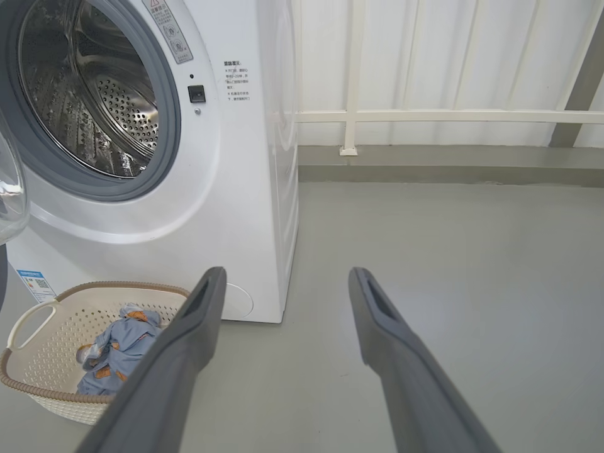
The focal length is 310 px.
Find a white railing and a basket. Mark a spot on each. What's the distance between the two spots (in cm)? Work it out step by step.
White railing: at (552, 115), depth ≈ 105.7 cm
Basket: at (41, 370), depth ≈ 51.1 cm
Gap in the image plane ≈ 150.1 cm
Depth gap = 105.7 − 51.1 = 54.6 cm
Distance = √(gap in the image plane² + depth gap²) = √(150.1² + 54.6²) = 159.7 cm
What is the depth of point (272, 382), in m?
0.538
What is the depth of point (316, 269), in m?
0.779
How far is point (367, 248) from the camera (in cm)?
83.9
